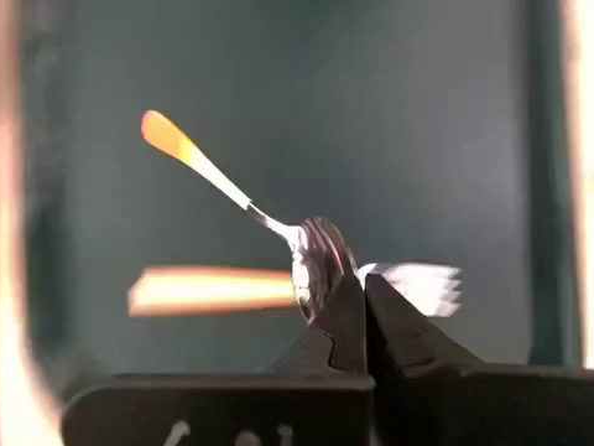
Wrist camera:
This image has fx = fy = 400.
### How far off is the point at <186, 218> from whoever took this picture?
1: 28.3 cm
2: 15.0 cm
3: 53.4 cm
1: 28.3 cm

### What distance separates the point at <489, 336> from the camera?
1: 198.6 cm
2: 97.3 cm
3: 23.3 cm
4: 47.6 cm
3: 23.3 cm

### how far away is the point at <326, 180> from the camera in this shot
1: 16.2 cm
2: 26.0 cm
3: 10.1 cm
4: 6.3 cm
2: 26.0 cm

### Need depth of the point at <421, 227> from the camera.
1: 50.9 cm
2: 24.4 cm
2: 24.4 cm

